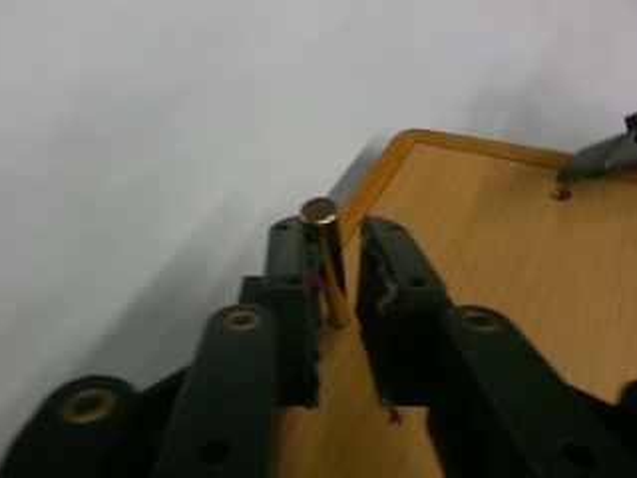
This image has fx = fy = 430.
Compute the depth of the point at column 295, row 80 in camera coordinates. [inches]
The point at column 295, row 80 sits 7.1 inches from the camera.
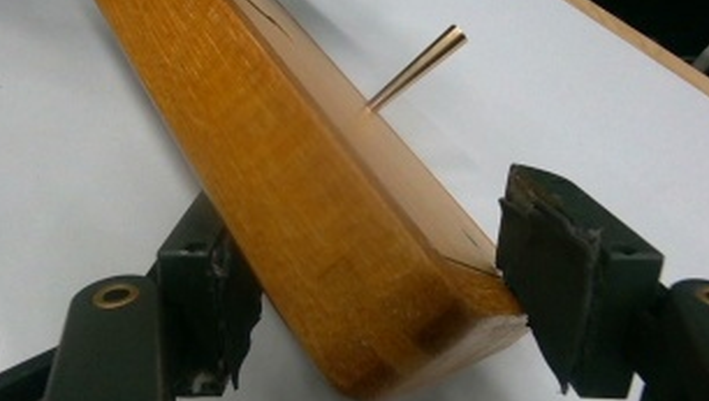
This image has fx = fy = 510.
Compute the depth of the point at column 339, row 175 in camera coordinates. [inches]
The point at column 339, row 175 sits 2.6 inches from the camera.
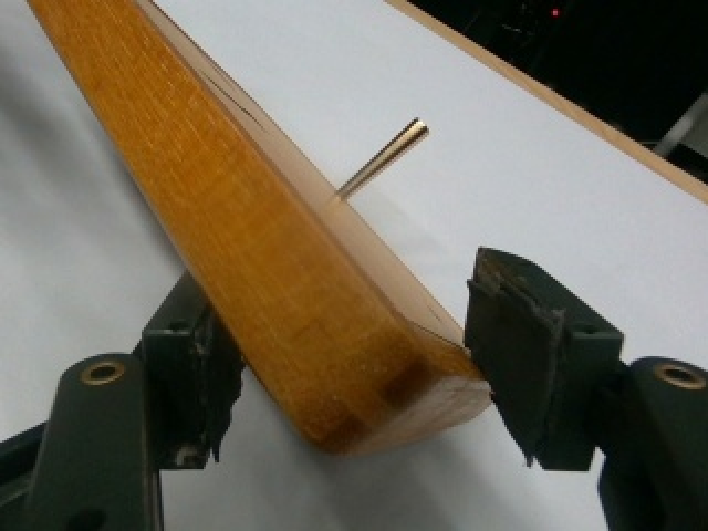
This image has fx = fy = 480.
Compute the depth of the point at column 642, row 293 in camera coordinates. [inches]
The point at column 642, row 293 sits 9.7 inches from the camera.
